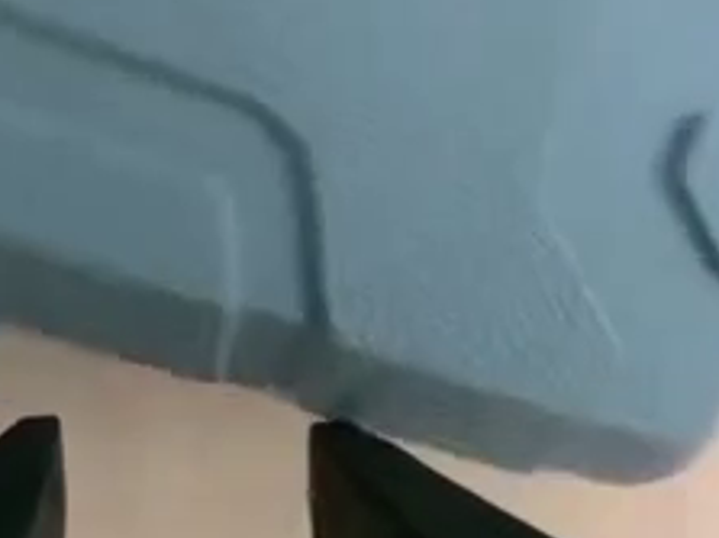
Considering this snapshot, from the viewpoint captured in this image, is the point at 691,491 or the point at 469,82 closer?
the point at 469,82

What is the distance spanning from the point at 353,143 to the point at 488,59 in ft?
0.049

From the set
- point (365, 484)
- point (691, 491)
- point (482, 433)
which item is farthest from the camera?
point (691, 491)

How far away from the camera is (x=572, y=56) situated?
10.5cm

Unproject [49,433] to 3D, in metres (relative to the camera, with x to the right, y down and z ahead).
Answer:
(-0.029, 0.016, 0.097)

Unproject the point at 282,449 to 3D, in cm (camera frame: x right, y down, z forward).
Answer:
(-1.2, 2.7, 15.9)

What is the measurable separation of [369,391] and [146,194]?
0.099 feet

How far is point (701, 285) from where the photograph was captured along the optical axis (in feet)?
0.373

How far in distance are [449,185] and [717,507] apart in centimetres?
11.7

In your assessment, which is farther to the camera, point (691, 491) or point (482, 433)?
point (691, 491)

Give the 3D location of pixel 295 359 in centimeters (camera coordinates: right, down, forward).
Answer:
(-0.6, 0.9, 10.2)

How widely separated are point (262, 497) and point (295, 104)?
8.0cm

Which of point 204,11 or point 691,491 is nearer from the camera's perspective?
point 204,11

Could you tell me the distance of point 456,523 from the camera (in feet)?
0.275

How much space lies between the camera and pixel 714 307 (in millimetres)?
115

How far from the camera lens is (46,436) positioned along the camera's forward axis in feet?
0.313

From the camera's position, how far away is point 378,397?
0.107m

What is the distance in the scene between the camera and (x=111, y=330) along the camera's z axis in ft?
0.312

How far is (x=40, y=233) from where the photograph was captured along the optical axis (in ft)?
0.291

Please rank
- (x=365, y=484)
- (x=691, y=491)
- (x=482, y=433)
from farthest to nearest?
(x=691, y=491) > (x=482, y=433) > (x=365, y=484)

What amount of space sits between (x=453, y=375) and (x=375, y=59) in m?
0.031

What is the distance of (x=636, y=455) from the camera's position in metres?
0.117
